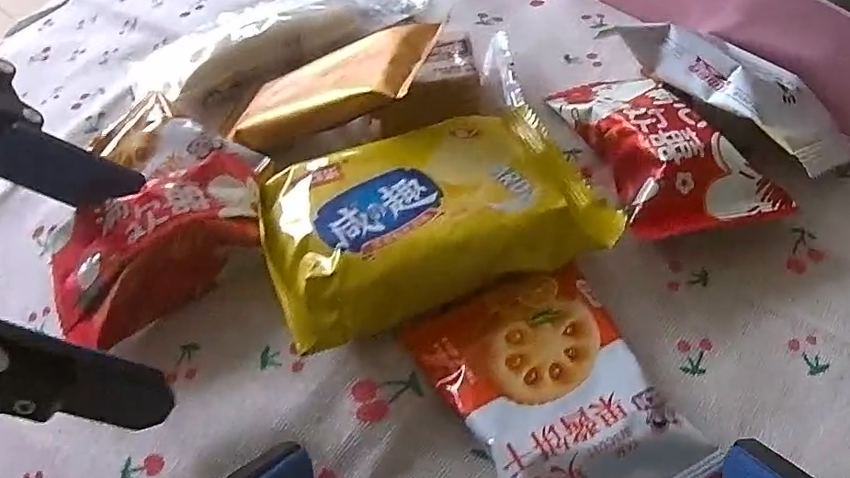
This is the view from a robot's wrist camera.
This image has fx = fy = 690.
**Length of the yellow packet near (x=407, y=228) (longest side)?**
8.7 cm

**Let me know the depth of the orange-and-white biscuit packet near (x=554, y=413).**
15.5 cm

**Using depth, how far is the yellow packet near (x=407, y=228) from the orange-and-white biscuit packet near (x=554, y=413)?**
5.8 cm

